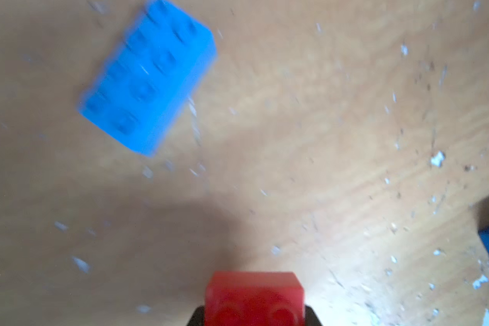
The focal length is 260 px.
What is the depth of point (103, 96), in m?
0.12
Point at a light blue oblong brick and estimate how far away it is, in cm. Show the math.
Location: (148, 75)
Edges: (111, 136), (190, 16)
Apparent size = √((190 - 111)² + (136 - 16)²) = 144 px
Real size ≈ 6.3 cm
Distance from the camera = focal length × real size / apparent size = 260 × 6.3 / 144 = 11.4 cm
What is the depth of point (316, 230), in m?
0.13
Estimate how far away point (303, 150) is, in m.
0.14
